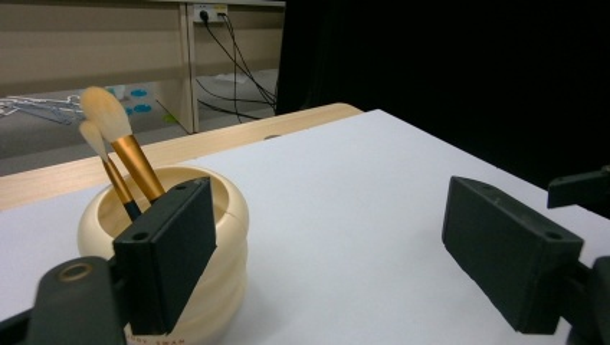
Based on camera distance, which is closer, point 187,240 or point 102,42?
point 187,240

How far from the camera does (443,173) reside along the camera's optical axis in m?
0.386

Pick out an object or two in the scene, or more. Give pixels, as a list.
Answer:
- brushes [118,141]
- holder [232,216]

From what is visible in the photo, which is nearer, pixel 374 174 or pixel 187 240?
pixel 187 240

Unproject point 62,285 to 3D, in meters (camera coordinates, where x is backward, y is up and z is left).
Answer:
(-0.057, -0.021, 0.044)

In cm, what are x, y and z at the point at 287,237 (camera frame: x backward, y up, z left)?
(-34.9, -7.3, 2.0)

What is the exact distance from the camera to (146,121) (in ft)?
4.956

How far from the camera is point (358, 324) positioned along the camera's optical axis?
25.2 centimetres

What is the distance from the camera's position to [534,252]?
0.216 ft

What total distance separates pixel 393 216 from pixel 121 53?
1.379m

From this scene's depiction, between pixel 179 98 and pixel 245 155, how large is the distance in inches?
46.39

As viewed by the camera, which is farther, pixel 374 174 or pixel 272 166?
pixel 272 166

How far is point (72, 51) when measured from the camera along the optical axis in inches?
46.24

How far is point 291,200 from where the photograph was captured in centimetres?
40.3

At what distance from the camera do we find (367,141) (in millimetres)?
488

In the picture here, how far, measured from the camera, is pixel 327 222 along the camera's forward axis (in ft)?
1.174

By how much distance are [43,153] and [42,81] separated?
27.3 cm

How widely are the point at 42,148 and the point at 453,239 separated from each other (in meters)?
1.536
